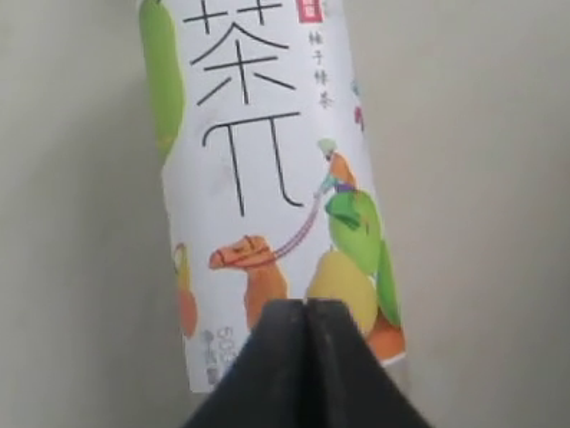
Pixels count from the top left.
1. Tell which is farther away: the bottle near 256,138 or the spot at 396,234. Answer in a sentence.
Given the bottle near 256,138 and the spot at 396,234, the farther one from the lens is the spot at 396,234.
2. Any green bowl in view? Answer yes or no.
no
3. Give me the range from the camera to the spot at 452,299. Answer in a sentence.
From the viewpoint of this photo, the spot at 452,299 is 24.4 centimetres away.
